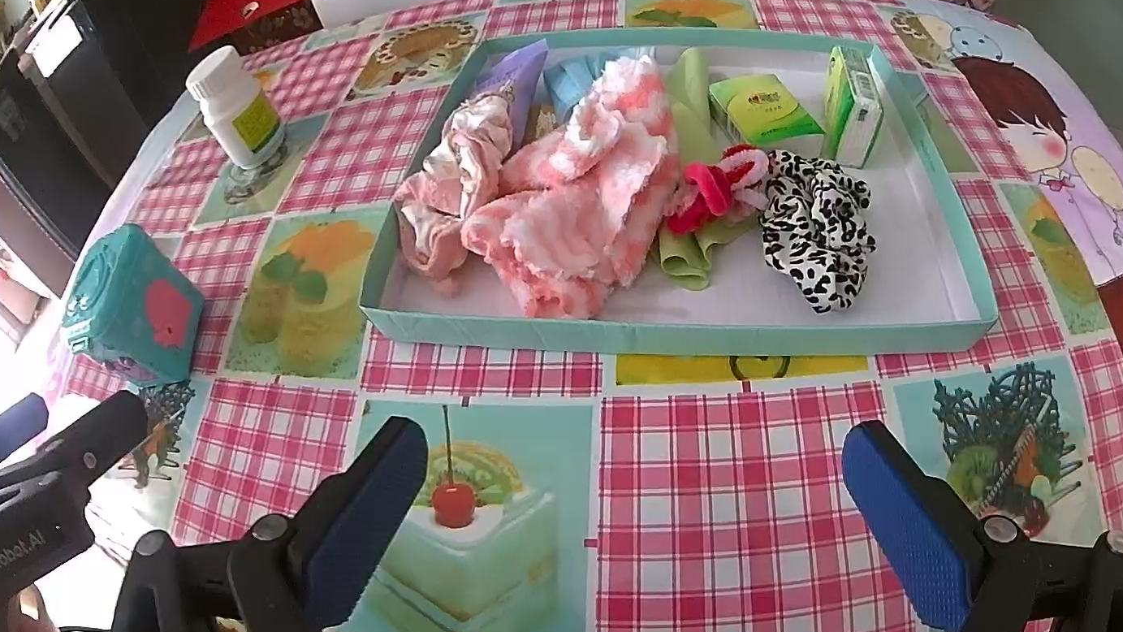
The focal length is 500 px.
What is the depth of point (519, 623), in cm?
15.1
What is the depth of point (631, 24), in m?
0.378
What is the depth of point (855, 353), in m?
0.200
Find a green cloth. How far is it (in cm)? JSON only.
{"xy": [682, 253], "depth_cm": 22.0}
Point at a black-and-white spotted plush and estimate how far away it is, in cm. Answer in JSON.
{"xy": [817, 239], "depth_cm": 21.1}
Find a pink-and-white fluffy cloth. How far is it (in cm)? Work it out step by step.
Position in the image: (573, 227)
Edges: (505, 283), (672, 121)
Size in pixels = √((672 − 505)² + (283 − 121)²) = 233 px
Actual size ≈ 10.6 cm
Depth = focal length × actual size ÷ size in pixels = 500 × 10.6 ÷ 233 = 22.7 cm
